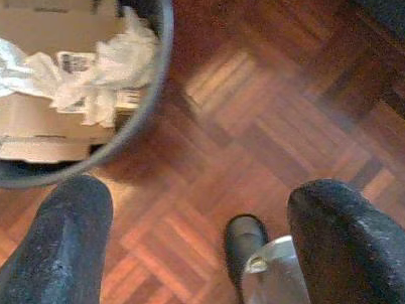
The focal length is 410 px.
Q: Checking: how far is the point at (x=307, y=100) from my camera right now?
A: 66.1 centimeters.
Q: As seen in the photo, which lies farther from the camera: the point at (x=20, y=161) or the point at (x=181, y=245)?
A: The point at (x=181, y=245).
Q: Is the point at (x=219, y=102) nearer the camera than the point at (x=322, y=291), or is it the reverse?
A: The point at (x=322, y=291).
